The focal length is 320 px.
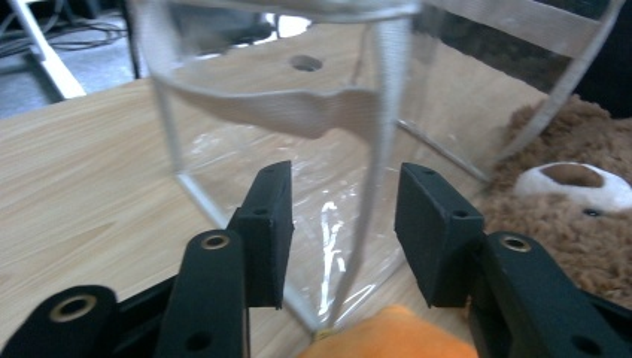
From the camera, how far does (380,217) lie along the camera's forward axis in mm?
297

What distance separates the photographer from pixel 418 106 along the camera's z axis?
16.71 inches

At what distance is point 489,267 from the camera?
0.221ft

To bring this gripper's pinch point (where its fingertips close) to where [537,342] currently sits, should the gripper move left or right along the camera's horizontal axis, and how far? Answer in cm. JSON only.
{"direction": "right", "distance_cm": 2.2}

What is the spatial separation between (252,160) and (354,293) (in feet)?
0.534

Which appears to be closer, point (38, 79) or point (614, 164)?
point (614, 164)

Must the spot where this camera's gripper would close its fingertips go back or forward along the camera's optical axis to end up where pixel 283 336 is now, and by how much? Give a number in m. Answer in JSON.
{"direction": "forward", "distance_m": 0.108}

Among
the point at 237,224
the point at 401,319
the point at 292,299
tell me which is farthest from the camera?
the point at 292,299

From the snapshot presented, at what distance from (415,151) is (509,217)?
13.0cm

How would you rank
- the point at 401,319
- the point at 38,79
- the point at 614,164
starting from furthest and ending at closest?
the point at 38,79 → the point at 614,164 → the point at 401,319

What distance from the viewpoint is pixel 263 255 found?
7.8 centimetres

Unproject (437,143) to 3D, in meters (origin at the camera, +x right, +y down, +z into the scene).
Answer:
(0.143, -0.040, 0.375)

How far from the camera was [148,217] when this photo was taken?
273 millimetres

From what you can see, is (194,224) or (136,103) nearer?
(194,224)

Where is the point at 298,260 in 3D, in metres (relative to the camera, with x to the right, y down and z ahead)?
(-0.013, 0.066, 0.260)

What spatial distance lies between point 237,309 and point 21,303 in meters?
0.256

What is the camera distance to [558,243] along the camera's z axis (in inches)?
8.99

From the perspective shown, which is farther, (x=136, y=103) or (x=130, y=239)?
(x=136, y=103)

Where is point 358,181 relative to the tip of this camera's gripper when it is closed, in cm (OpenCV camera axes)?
(3.3, -0.4, 21.1)

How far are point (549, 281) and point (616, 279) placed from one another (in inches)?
8.36

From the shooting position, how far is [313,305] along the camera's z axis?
23.6cm

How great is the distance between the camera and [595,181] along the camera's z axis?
0.243 meters

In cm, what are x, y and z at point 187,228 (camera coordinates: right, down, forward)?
(-10.6, 4.2, 26.9)

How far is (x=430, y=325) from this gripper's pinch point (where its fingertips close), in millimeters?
108

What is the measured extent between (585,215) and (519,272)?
23.6 centimetres

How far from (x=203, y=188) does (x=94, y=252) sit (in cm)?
9.7

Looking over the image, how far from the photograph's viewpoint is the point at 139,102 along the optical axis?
1.228ft
